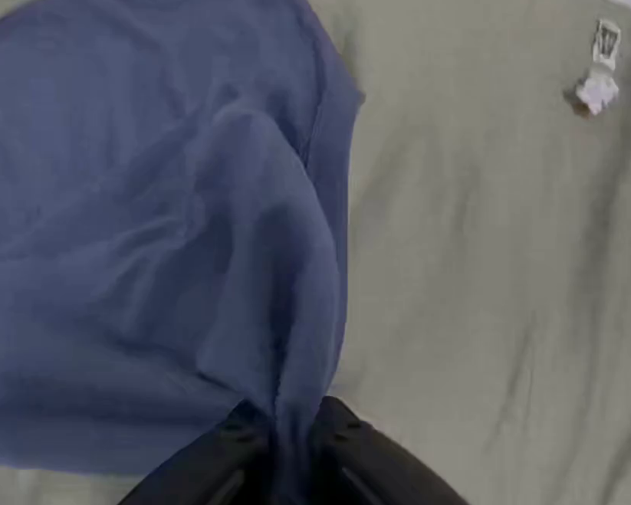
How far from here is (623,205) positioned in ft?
0.624

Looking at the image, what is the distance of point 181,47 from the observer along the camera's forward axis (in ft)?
0.786

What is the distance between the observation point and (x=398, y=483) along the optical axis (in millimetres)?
70

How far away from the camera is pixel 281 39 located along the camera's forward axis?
0.803 ft

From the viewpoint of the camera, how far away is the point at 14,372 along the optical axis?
0.532 feet

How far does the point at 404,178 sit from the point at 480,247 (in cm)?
4.9

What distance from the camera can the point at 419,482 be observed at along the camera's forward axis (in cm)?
7.0

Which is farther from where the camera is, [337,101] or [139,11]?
[139,11]

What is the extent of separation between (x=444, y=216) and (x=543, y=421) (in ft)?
0.328

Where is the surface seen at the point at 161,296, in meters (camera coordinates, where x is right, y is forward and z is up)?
(-0.065, 0.175, -0.019)

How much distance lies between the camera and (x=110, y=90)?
8.90 inches

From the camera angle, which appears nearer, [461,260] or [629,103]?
[461,260]

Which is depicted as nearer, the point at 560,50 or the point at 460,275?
the point at 460,275

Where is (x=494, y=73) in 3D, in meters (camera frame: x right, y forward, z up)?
(0.108, 0.232, 0.104)

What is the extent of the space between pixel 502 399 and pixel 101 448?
162mm

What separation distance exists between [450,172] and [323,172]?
0.063m

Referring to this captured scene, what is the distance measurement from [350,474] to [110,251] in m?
0.157

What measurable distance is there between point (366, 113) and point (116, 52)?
163mm

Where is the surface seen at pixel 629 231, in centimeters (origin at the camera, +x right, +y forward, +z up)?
(15.9, 18.4, 0.8)

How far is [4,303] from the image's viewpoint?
0.573 ft

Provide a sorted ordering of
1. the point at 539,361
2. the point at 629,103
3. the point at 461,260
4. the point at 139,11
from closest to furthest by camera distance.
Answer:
the point at 539,361 < the point at 461,260 < the point at 629,103 < the point at 139,11

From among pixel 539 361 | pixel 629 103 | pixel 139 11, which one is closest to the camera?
pixel 539 361

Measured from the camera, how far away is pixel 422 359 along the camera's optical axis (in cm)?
16.9
